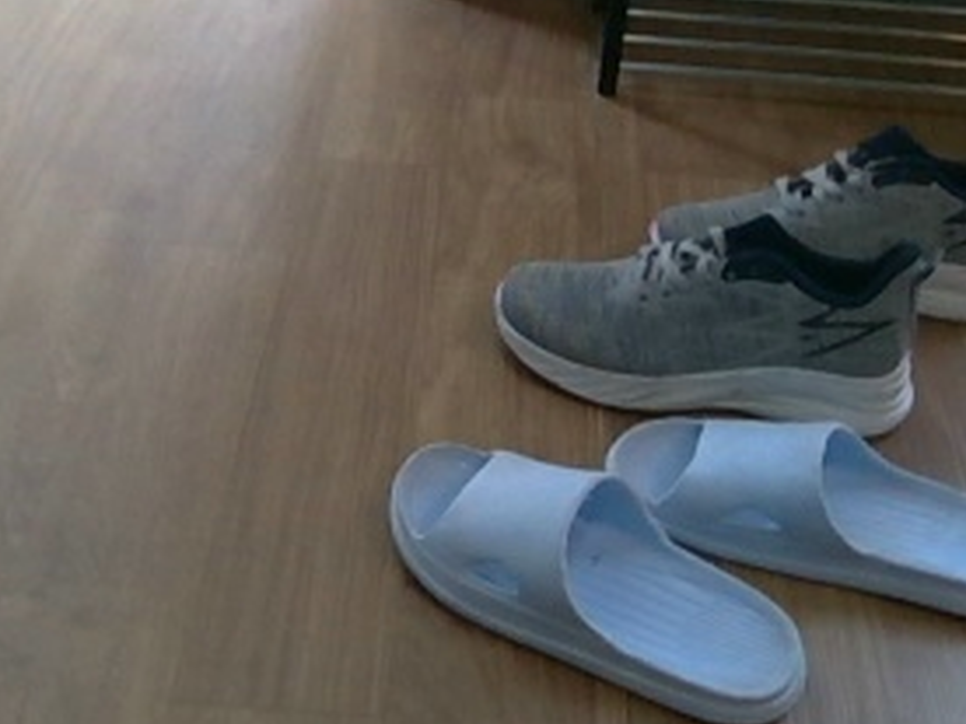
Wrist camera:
(1) Width of the white slipper at pixel x=537, y=550 please. Use inches. Answer in a sentence.
Solution: Measured across, the white slipper at pixel x=537, y=550 comes to 3.5 inches.
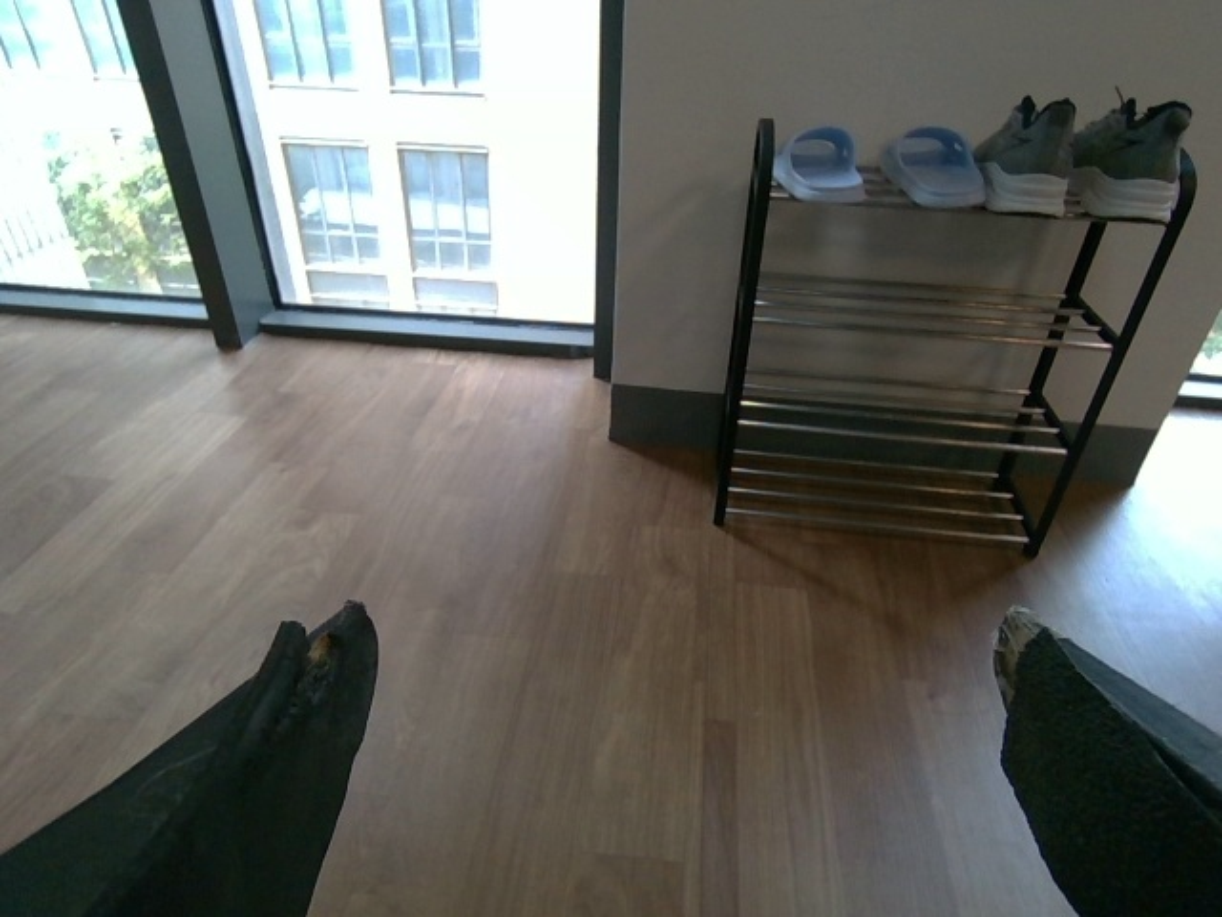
(2) Width of the grey shoe at pixel x=1024, y=161 please. Use inches. Answer in a sentence.
Solution: Measured across, the grey shoe at pixel x=1024, y=161 comes to 4.2 inches.
